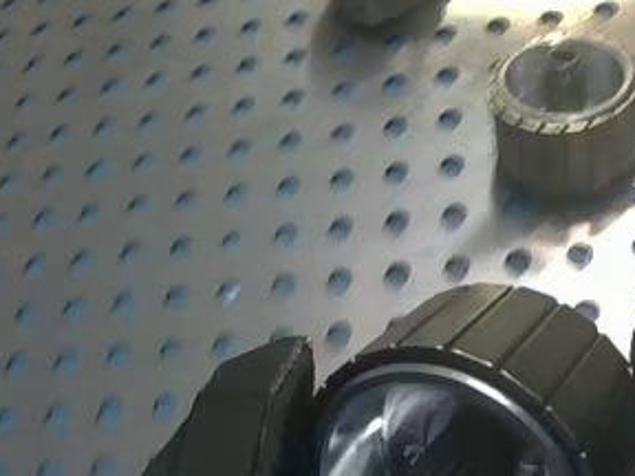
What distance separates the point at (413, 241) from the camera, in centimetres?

22.0

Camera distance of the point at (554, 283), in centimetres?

20.3

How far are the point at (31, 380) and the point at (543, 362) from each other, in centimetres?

18.0

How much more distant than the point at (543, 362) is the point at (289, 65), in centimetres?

17.4

